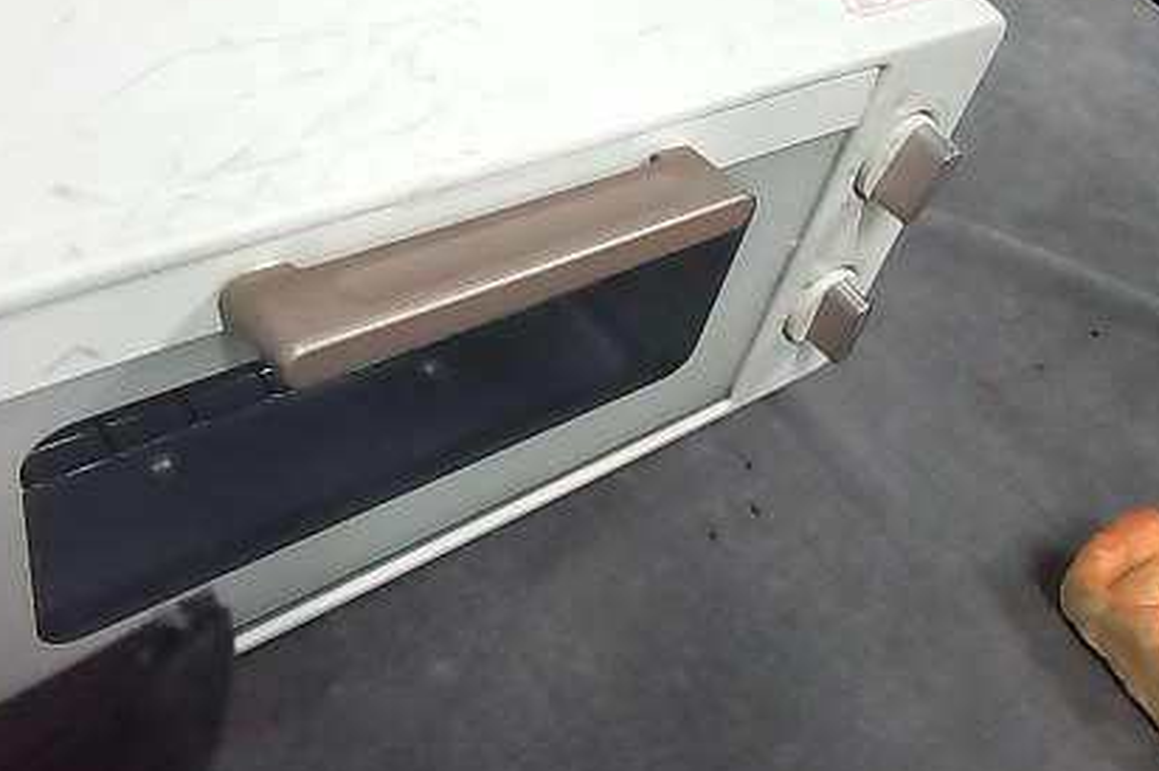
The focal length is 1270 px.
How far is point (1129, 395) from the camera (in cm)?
63.6
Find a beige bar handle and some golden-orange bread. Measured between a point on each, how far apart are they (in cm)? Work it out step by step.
Beige bar handle: at (350, 313), depth: about 26.3 cm
Golden-orange bread: at (1118, 583), depth: about 50.0 cm
Offset in the image plane: about 25.7 cm
Depth offset = 50.0 - 26.3 = 23.7 cm
Distance = sqrt(offset in the image plane^2 + depth offset^2) = sqrt(25.7^2 + 23.7^2) = 35.0 cm
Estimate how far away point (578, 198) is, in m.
0.315
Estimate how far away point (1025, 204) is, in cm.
73.3
